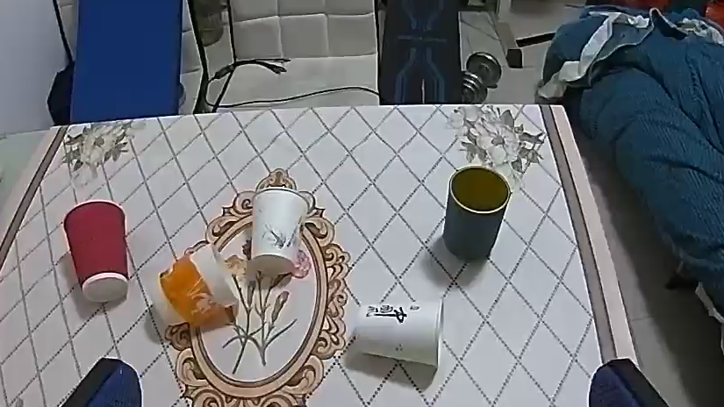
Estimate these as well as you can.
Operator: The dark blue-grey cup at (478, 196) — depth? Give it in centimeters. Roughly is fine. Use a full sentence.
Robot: The dark blue-grey cup at (478, 196) sits 62 centimeters from the camera.
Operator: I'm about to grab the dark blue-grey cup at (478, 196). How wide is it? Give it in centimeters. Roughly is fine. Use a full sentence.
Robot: The breadth of the dark blue-grey cup at (478, 196) is about 6 centimeters.
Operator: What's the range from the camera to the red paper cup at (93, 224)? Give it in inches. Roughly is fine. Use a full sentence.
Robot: The red paper cup at (93, 224) appears at a camera distance of 24 inches.
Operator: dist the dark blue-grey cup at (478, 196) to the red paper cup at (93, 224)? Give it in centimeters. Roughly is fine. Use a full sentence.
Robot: Between the dark blue-grey cup at (478, 196) and the red paper cup at (93, 224), the distance is 47 centimeters.
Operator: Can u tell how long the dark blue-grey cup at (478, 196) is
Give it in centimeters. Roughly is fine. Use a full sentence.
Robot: The estimated length of the dark blue-grey cup at (478, 196) is 11 centimeters.
